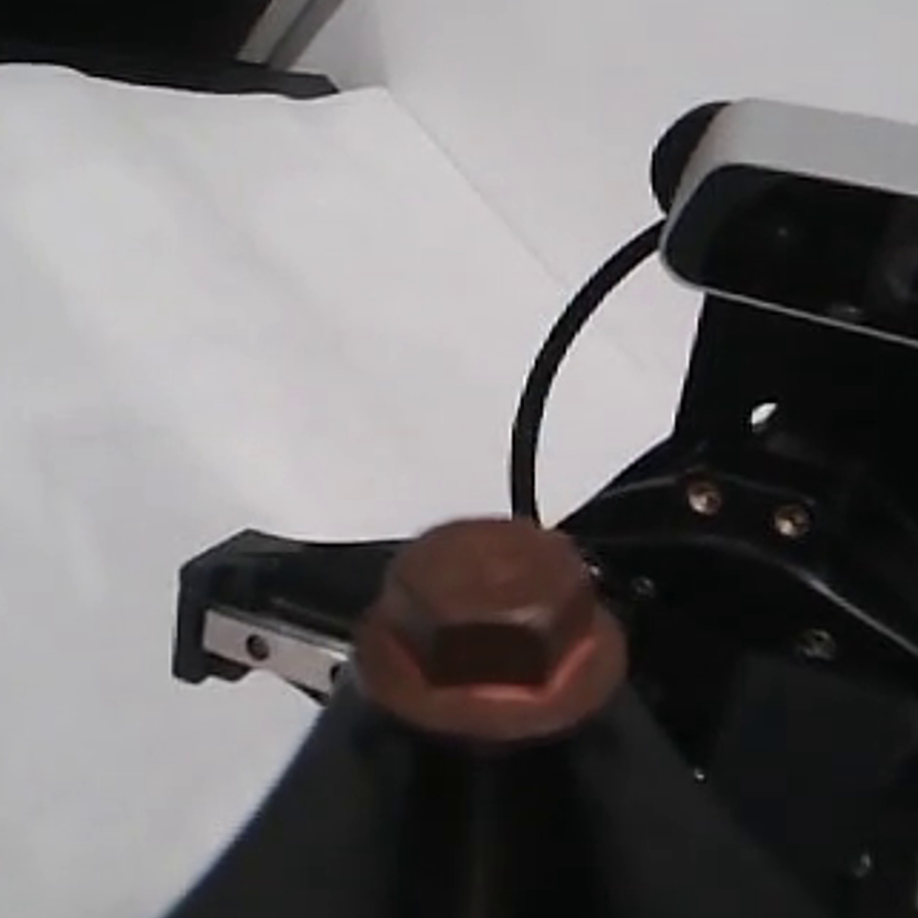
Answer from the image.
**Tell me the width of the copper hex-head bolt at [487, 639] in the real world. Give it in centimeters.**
About 1.9 centimeters across.

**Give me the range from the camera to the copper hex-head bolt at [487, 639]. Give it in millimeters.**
About 96 millimeters from the camera.

